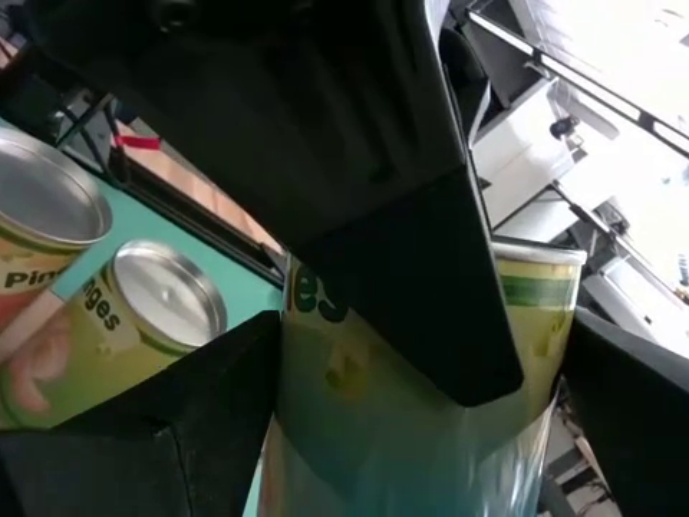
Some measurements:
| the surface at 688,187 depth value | 3.663 m. |
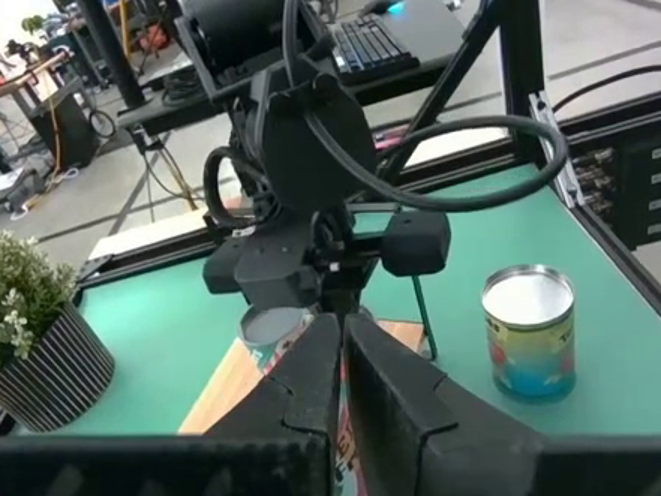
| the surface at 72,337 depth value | 0.540 m. |
